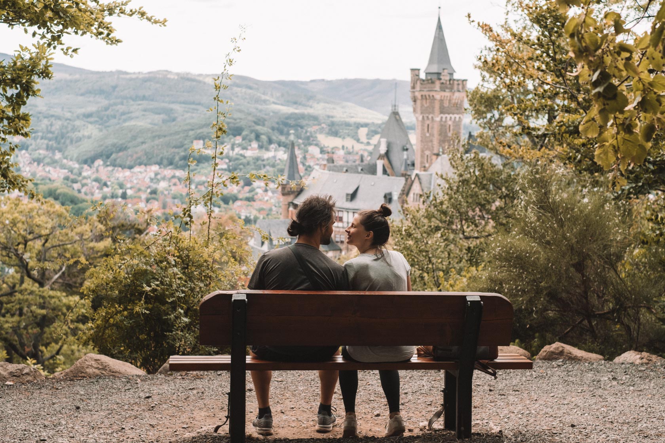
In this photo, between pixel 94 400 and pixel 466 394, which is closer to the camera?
pixel 466 394

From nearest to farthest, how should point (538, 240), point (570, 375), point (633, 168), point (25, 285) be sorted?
point (570, 375), point (633, 168), point (538, 240), point (25, 285)

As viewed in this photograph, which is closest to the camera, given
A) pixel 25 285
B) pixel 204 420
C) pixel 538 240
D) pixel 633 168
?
pixel 204 420

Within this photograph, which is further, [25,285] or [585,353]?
[25,285]

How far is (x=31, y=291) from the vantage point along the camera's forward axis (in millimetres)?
22656

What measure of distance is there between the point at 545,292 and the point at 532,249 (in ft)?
1.78

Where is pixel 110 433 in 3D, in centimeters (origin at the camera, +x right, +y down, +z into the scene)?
(-135, 129, 406)

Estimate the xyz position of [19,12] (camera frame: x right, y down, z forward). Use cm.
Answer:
(-294, -197, 630)

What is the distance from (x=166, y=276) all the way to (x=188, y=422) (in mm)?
2033

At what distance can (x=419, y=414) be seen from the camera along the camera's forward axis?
4668mm

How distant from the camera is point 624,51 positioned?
2014 mm

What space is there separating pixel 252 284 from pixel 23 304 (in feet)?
69.7

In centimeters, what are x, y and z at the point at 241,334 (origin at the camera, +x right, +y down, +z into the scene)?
(-46, 57, 338)

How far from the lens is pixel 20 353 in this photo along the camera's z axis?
885 inches

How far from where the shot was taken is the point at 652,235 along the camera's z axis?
6.99 m

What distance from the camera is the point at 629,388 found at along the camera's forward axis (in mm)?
5426

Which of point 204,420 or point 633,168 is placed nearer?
point 204,420

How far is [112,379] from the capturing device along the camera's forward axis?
18.1ft

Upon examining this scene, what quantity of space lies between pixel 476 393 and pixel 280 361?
223cm

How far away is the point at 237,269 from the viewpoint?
670 cm

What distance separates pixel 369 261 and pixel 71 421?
2.24 meters

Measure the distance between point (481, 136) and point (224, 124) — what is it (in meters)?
16.5

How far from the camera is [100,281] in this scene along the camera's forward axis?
6207 millimetres
